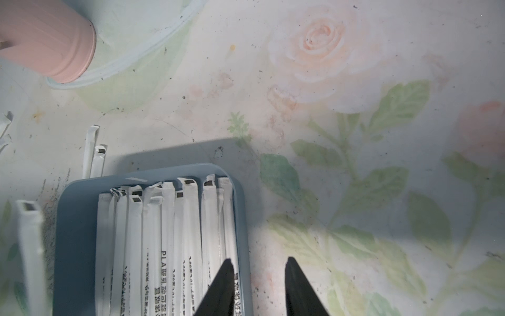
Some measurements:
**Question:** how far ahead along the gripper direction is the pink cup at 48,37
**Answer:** 0.175 m.

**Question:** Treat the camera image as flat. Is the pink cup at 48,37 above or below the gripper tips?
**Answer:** Above.

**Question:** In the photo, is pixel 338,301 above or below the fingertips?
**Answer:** Below.

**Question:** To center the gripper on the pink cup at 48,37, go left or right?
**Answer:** Left.

